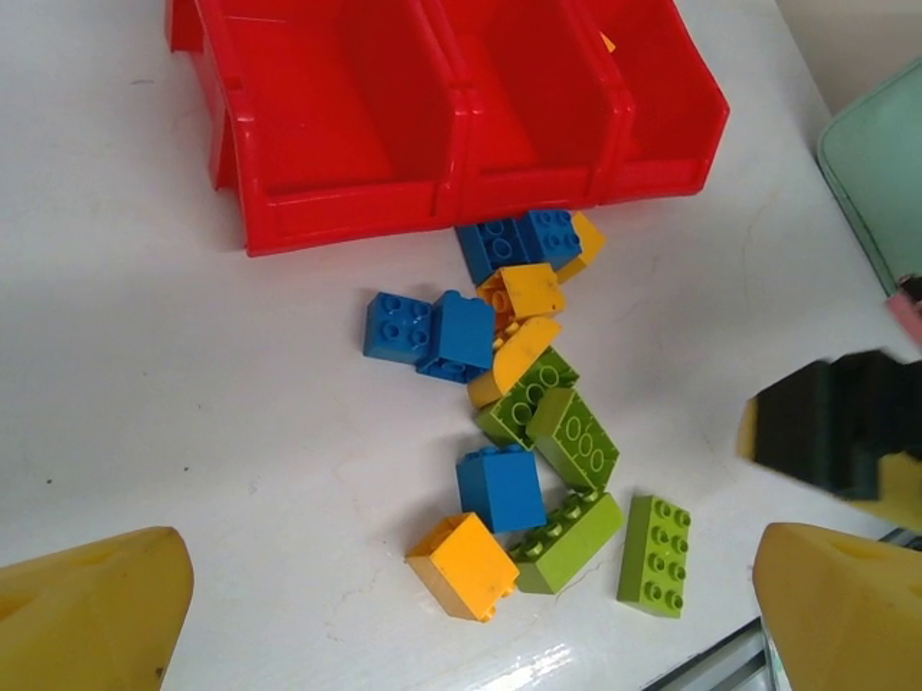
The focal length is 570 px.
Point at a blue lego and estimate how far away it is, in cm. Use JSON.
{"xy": [497, 481], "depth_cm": 28.6}
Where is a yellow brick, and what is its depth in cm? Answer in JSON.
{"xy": [458, 560], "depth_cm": 26.3}
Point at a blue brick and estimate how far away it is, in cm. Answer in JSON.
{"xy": [398, 323], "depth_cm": 30.1}
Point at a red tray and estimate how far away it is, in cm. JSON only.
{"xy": [369, 118], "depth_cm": 36.0}
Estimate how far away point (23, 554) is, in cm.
21.8
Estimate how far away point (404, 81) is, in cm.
32.7
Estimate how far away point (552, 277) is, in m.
0.348
